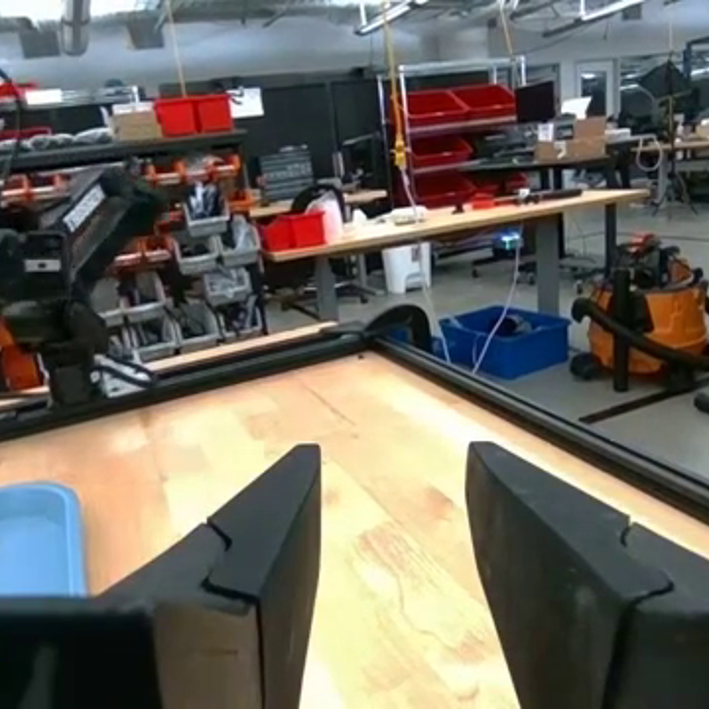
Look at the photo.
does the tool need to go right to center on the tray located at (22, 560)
No
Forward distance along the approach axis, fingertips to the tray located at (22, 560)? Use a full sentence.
The gripper's remaining advance to be level with the tray located at (22, 560) is 281 millimetres.
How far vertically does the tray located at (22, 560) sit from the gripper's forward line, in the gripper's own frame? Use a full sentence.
From the hand camera's perspective, the tray located at (22, 560) is offset from the gripper centerline by 242 millimetres down.
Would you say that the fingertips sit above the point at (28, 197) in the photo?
No.
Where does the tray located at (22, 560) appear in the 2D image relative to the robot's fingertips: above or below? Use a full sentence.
In the 2D image, the tray located at (22, 560) is below the robot's fingertips.
